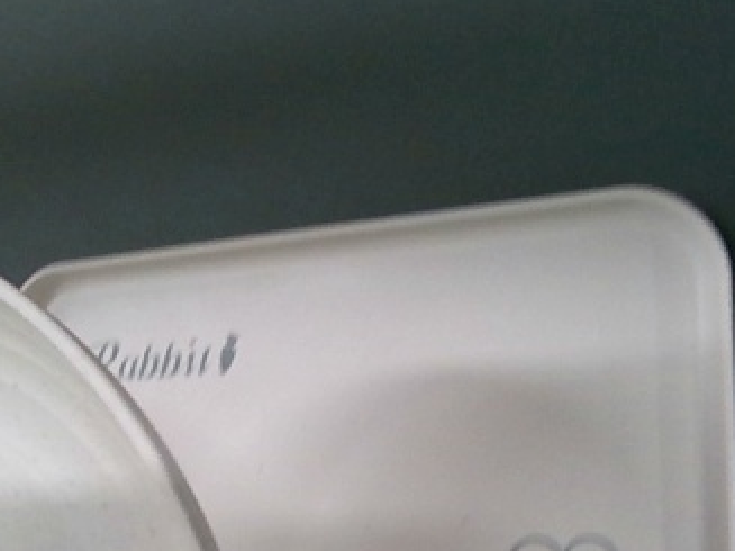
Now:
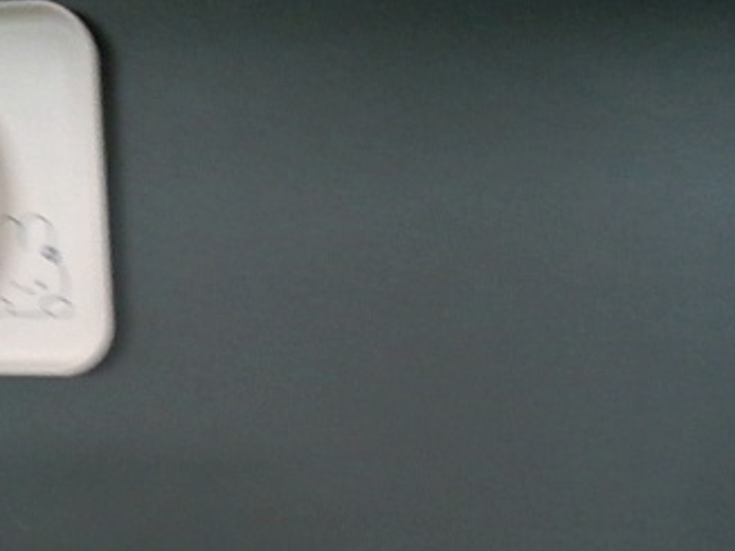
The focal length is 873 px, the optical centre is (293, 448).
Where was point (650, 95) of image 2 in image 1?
out of view
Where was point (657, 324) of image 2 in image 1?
out of view
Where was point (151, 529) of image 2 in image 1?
out of view
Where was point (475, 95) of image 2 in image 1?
out of view
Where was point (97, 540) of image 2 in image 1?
out of view
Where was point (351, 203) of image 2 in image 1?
out of view
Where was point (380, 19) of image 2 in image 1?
out of view
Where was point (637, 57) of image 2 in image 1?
out of view
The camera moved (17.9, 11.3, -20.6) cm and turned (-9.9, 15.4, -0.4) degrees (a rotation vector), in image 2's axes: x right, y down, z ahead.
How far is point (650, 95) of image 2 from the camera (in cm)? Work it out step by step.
Match in image 1: out of view, so can't triangulate
Estimated depth: about 47.8 cm
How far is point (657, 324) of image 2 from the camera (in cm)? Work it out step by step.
Match in image 1: out of view, so can't triangulate
Estimated depth: about 50.6 cm
